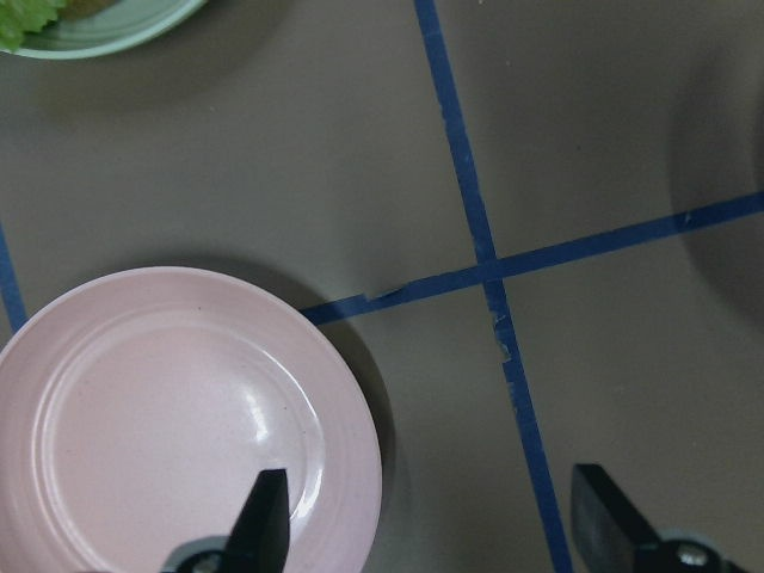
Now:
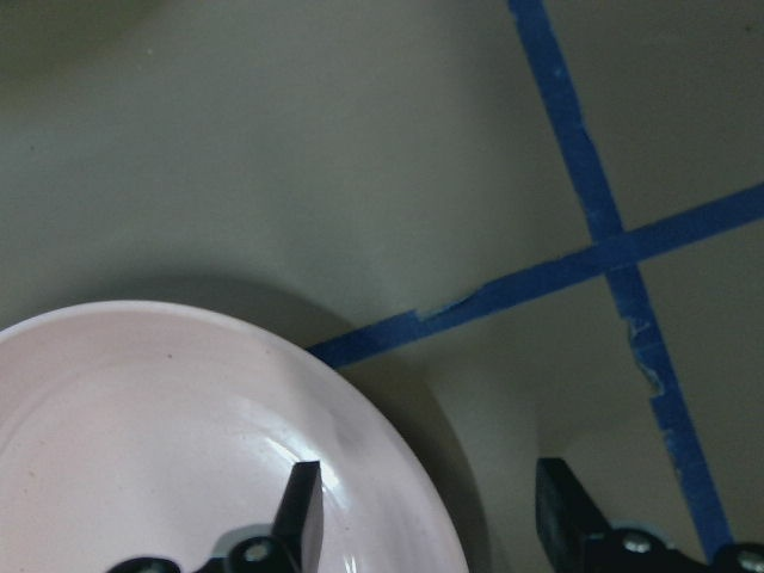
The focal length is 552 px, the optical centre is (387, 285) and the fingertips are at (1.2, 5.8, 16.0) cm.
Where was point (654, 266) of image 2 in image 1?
[511, 282]
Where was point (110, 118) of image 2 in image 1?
[176, 147]
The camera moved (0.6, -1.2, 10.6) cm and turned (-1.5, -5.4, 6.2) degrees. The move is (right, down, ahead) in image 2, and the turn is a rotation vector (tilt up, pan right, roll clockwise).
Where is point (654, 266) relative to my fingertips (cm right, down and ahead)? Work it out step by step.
In image 1: (511, 282)
Lens distortion: small
With the camera's turn undone = (511, 282) rotated by (1.5, 5.4, -6.2) degrees = (565, 251)
Parallax in x = 565 − 654 = -89 px
Pixels from centre = 565 − 387 = 178 px
Depth = (focal length × move right − pixels from centre × move ahead) / parallax = (552 × 0.6 − 178 × 10.6) / (-89) = (331.2 − 1886.8) / (-89) = -1555.6 / (-89) = 17.5 cm
Right of the camera = (x − centre x) × depth / focal length = (654 − 387) × 17.5 / 552 = 8.5 cm
Down from the camera = (y − centre y) × depth / focal length = (266 − 285) × 17.5 / 552 = -0.6 cm
From the fingertips = (right, down, depth) − fingertips = (8.5, -0.6, 17.5) − (1.2, 5.8, 16.0) = (7.3, -6.4, 1.5) cm
Would closing now pinch that exact spot? no
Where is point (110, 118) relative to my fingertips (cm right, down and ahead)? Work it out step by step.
In image 1: (176, 147)
Lens distortion: small
With the camera's turn undone = (176, 147) rotated by (1.5, 5.4, -6.2) degrees = (219, 157)
Parallax in x = 219 − 110 = 109 px
Pixels from centre = 219 − 387 = -168 px
Depth = (focal length × move right − pixels from centre × move ahead) / parallax = (552 × 0.6 − (-168) × 10.6) / 109 = (331.2 − (-1780.8)) / 109 = 2112 / 109 = 19.4 cm
Right of the camera = (x − centre x) × depth / focal length = (110 − 387) × 19.4 / 552 = -9.7 cm
Down from the camera = (y − centre y) × depth / focal length = (118 − 285) × 19.4 / 552 = -5.9 cm
From the fingertips = (right, down, depth) − fingertips = (-9.7, -5.9, 19.4) − (1.2, 5.8, 16.0) = (-10.9, -11.7, 3.4) cm
Would closing now pinch that exact spot? no
